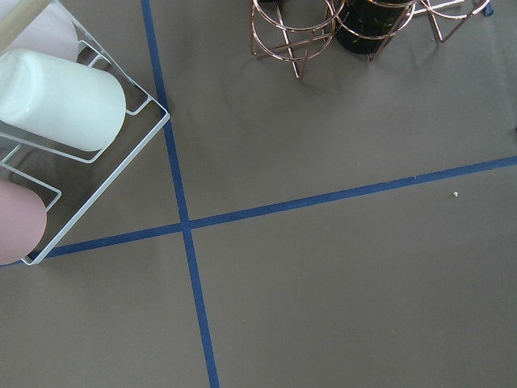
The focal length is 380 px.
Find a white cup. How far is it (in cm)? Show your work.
Location: (69, 103)
Edge pixels: (47, 138), (70, 61)
Span in pixels = √((70 − 47)² + (138 − 61)²) = 80 px
Actual span ≈ 6.4 cm
Depth = focal length × actual span ÷ span in pixels = 380 × 6.4 ÷ 80 = 30.4 cm
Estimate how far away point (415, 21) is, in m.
0.446
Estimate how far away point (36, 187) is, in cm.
42.0
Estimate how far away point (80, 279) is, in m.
0.416
